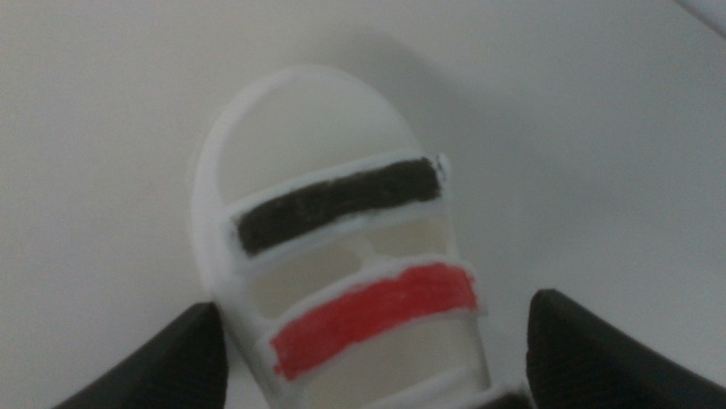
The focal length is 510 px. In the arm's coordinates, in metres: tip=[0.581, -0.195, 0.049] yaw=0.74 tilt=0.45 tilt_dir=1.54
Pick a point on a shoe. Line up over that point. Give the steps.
Shoe: at (340, 261)
Where the gripper would land: (384, 330)
Offset right in the image ≈ -0.014 m
Offset up in the image ≈ 0.019 m
Image right, in the arm's axes = (cos(yaw), sin(yaw)) = (cos(0.74), sin(0.74)) = (0.738, 0.674)
Image up, in the arm's axes = (-sin(yaw), cos(yaw)) = (-0.674, 0.738)
Move = offset right × image right + offset up × image up = -0.014 × (0.738, 0.674) + 0.019 × (-0.674, 0.738) = (-0.023, 0.005) m
New position = tip + move = (0.581, -0.195) + (-0.023, 0.005) = (0.558, -0.190) m
Length of the move = √((-0.023)² + 0.005²) = 0.024 m
Lined up before moving (within 0.02 m)? 0.024 ≥ 0.02, so no
